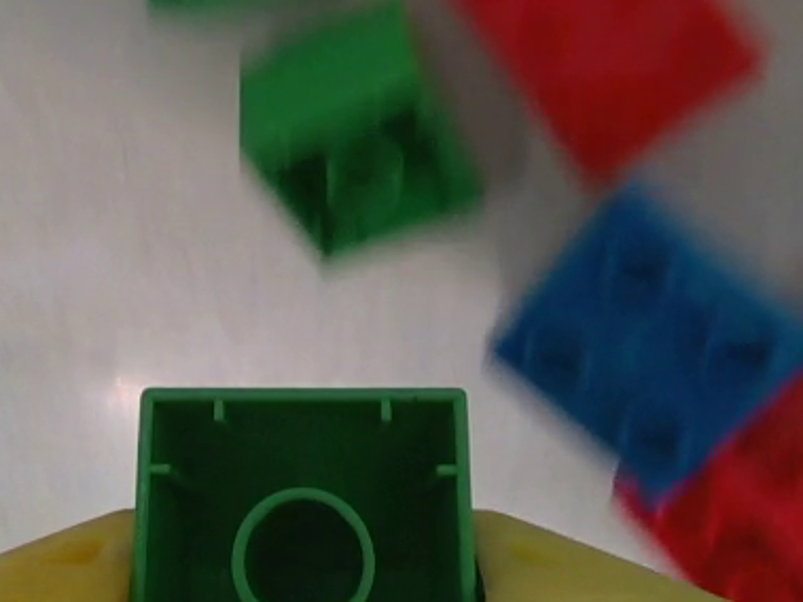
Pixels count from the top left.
Is the blue brick @ (645, 338) too wide to fit between the fingers when they open to 0.01 metres?
=> yes
If the robot picked up the blue brick @ (645, 338), which way would it have to carry it in the image to reach the red lego @ (607, 28), down or up?
=> up
Horizontally speaking, does the red lego @ (607, 28) need to move left or right to be in the middle of the image?
=> left
